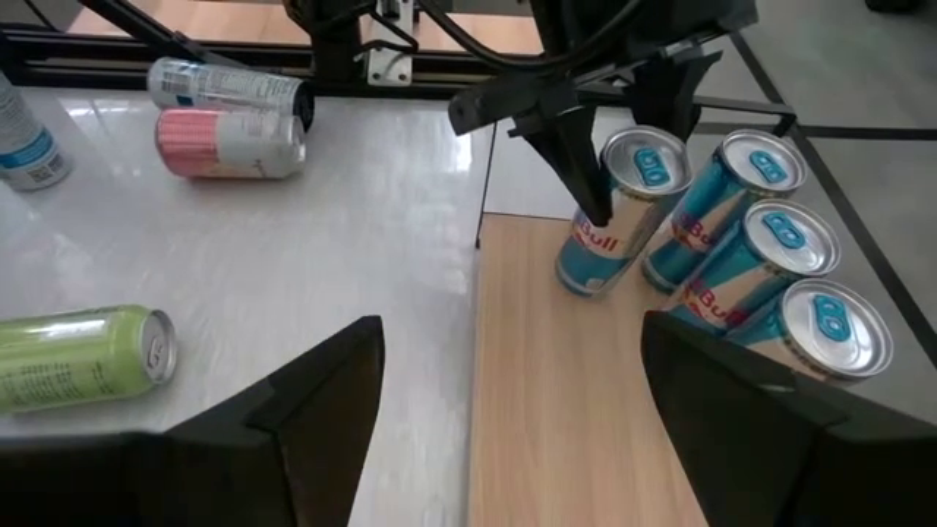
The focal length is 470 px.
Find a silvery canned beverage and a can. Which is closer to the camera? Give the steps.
Silvery canned beverage: pixel (641, 158), depth ≈ 27.9 cm
Can: pixel (90, 356), depth ≈ 30.7 cm
Depths: 27.9 < 30.7
Answer: silvery canned beverage
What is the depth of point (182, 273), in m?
0.417
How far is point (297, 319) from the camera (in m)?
0.402
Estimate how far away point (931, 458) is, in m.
0.050
